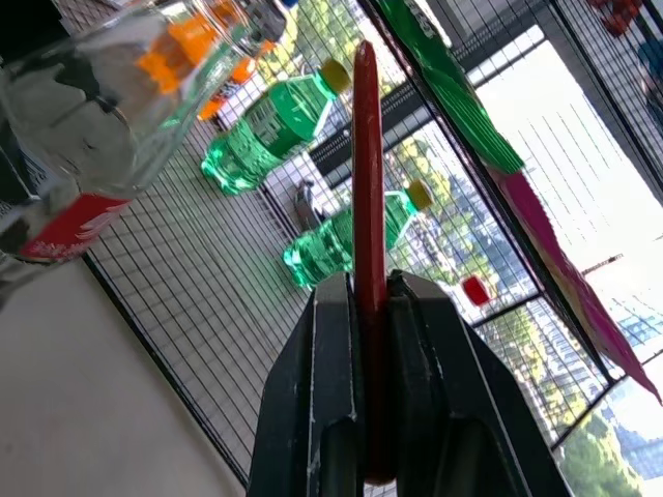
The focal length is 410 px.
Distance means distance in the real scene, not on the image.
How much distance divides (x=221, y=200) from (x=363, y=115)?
0.32 metres

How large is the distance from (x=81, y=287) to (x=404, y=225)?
0.945 feet

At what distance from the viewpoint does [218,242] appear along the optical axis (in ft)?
1.15

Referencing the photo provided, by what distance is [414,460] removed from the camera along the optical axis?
0.06m

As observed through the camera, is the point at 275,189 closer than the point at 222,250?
No

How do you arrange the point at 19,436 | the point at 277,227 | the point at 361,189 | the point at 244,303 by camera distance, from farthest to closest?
the point at 277,227
the point at 244,303
the point at 19,436
the point at 361,189

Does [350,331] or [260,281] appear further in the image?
[260,281]

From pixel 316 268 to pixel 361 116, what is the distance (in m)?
0.34

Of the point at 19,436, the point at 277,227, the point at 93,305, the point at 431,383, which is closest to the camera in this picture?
the point at 431,383

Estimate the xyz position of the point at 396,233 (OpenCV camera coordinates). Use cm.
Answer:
(7.0, -1.5, 41.6)

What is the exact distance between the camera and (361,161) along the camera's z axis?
88mm

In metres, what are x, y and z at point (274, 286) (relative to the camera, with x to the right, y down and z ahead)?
(-0.050, 0.036, 0.385)

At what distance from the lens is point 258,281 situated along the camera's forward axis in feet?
1.20

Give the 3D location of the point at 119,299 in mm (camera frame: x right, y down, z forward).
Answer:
(-119, 30, 233)

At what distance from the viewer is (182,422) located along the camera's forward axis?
8.81 inches

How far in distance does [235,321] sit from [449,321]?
0.839 ft

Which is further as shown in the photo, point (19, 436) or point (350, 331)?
point (19, 436)

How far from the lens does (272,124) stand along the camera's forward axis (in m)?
0.35

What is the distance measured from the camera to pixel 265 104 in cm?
35.4

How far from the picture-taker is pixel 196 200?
1.178ft

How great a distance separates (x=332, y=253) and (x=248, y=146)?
5.12 inches

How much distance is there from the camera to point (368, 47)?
0.09 m

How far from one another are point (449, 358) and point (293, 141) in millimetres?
326
